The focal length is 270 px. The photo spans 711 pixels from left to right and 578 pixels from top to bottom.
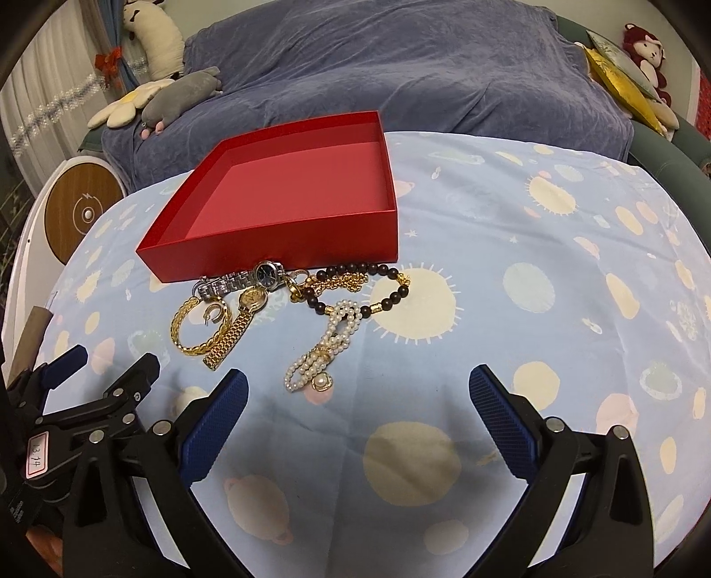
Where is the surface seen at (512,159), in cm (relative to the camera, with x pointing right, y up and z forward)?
(21.4, 17.7, 29.7)

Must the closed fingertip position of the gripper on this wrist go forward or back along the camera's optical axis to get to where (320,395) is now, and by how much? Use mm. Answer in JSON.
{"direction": "forward", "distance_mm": 26}

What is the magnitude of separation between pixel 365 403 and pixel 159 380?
0.537 feet

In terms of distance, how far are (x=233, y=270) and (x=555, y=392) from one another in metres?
0.264

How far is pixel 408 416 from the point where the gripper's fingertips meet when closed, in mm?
47

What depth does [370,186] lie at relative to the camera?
28.0 cm

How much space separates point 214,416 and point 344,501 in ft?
0.298

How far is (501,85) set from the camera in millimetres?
603

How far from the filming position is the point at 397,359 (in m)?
0.164

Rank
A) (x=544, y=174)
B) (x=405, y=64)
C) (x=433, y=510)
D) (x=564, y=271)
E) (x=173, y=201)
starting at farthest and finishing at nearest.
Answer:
(x=405, y=64) > (x=544, y=174) > (x=173, y=201) > (x=564, y=271) > (x=433, y=510)

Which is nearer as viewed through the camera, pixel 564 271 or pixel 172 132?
pixel 564 271

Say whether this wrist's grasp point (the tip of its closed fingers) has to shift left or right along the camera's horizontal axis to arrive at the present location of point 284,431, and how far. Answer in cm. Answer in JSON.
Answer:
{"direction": "left", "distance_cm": 4.3}

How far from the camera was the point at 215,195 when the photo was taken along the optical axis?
32.4 cm

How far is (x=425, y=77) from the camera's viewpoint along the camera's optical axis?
0.641m

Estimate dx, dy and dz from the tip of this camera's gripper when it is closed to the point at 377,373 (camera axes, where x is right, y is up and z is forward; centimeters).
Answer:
(1.3, -1.4, 3.1)

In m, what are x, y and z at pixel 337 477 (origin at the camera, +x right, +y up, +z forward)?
(-0.010, -0.103, 0.124)

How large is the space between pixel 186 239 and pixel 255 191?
140 millimetres

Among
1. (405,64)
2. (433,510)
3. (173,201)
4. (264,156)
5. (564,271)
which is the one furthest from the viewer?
(405,64)

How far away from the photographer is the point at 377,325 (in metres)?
0.180

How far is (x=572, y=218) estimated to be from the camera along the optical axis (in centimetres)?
21.8

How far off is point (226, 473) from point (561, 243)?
0.322 m

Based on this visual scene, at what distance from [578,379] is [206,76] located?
1538 mm

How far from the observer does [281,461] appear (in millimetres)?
132

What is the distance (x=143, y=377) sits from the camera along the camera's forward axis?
0.119m

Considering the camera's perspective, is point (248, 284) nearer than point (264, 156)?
Yes

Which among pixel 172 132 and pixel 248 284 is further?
pixel 172 132

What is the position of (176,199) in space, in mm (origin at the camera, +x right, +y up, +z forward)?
(-206, 103, 254)
